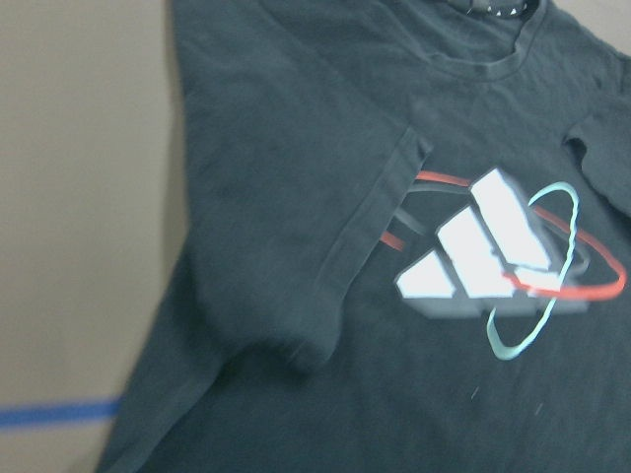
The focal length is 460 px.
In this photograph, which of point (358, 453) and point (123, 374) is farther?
point (358, 453)

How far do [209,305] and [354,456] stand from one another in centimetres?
11.1

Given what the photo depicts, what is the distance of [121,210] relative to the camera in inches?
9.54

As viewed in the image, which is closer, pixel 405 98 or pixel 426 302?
pixel 426 302

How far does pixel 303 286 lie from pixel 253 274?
0.030 m

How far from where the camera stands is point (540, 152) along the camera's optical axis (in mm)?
379

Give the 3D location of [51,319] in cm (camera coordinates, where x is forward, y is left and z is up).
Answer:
(21.6, 12.5, -3.8)

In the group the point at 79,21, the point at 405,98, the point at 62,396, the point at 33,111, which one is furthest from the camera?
the point at 405,98

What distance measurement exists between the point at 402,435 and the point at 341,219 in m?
0.130

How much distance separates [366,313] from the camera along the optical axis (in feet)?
0.902

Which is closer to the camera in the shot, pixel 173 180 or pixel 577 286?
pixel 173 180

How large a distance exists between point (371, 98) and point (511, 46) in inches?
6.66

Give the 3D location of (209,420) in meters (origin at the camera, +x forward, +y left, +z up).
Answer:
(0.225, 0.052, -0.089)

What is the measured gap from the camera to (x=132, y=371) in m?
0.223

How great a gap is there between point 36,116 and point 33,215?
54 millimetres

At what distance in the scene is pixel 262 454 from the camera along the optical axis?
0.748 feet

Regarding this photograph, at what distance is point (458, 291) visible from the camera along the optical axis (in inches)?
12.07

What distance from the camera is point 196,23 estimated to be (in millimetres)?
284

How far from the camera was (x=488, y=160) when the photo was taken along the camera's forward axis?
0.353 metres

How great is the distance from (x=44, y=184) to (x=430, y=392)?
0.241 m

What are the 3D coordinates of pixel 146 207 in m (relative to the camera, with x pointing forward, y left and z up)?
(0.247, 0.091, 0.017)

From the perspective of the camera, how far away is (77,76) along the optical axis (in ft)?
0.830

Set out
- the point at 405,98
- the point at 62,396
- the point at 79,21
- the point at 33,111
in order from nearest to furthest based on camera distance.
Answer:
the point at 62,396 → the point at 33,111 → the point at 79,21 → the point at 405,98
